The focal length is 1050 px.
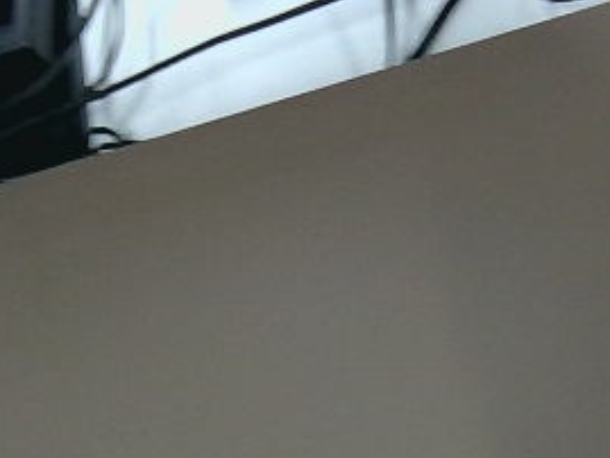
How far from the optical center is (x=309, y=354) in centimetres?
39.8

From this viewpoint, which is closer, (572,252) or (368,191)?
(572,252)

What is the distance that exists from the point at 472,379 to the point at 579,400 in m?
0.038

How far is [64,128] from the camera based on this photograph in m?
0.562

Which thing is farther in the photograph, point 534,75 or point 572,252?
point 534,75

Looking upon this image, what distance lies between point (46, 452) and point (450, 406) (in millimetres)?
160

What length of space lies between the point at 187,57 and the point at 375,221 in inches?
7.61

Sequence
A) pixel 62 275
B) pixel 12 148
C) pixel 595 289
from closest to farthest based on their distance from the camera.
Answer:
pixel 595 289 → pixel 62 275 → pixel 12 148

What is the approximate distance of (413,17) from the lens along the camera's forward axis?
1.783 feet

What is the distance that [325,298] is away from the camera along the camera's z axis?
0.409 m

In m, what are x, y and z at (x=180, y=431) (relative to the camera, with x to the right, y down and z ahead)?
(-0.048, 0.077, 0.398)

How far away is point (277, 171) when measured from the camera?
1.487 ft

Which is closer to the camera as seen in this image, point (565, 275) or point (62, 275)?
point (565, 275)

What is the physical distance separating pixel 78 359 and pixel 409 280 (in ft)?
0.459

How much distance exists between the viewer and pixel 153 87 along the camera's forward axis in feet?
1.870

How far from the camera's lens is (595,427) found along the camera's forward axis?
34.8cm

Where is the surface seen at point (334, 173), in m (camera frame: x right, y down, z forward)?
(0.012, -0.023, 0.443)

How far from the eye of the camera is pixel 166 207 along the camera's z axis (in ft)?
1.517

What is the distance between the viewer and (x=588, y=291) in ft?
1.217

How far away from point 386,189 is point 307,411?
0.327 feet

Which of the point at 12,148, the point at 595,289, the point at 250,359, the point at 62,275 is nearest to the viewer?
the point at 595,289

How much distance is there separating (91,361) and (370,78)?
0.169m

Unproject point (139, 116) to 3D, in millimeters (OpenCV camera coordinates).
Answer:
(-87, -59, 558)
